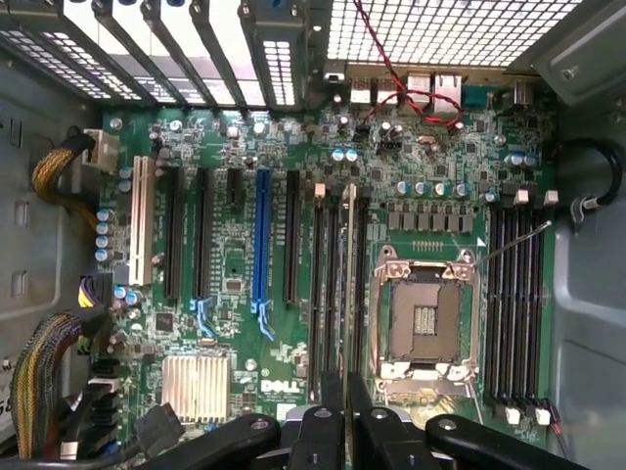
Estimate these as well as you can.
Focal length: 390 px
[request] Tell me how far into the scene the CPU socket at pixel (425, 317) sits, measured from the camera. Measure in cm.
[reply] 27 centimeters
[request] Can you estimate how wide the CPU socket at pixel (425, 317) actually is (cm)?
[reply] 8 centimeters
